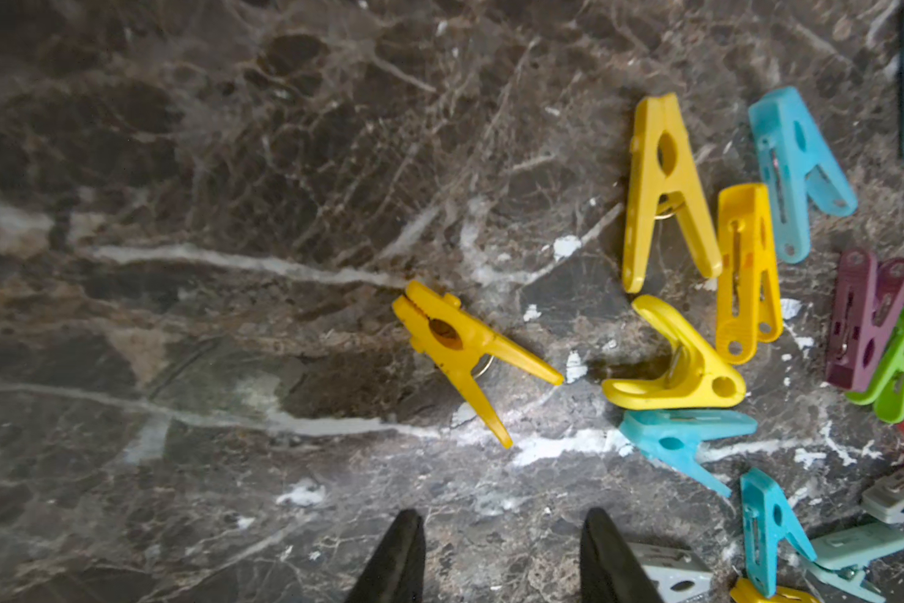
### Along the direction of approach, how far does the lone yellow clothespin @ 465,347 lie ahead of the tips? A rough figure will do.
4 cm.

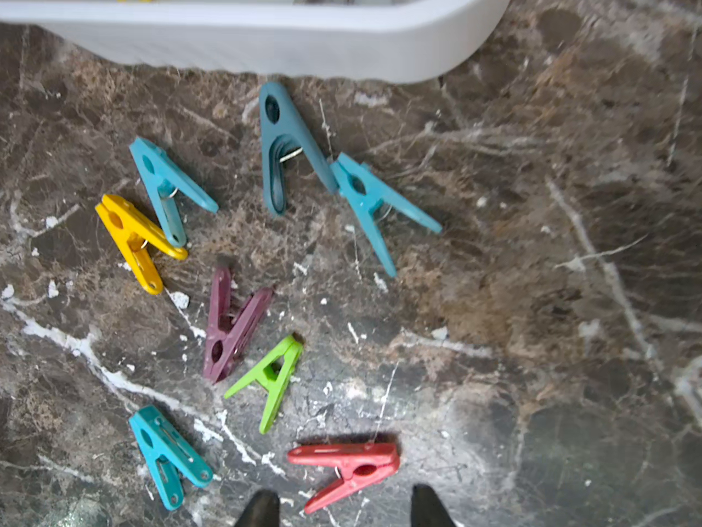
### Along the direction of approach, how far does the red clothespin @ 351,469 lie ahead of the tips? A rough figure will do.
6 cm.

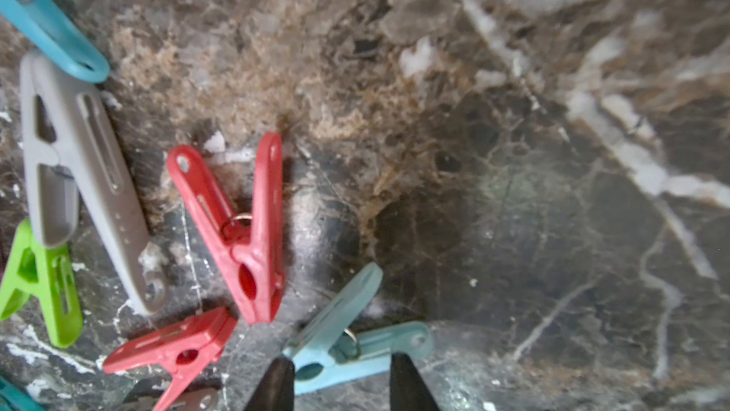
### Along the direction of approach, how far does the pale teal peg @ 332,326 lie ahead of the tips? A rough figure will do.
1 cm.

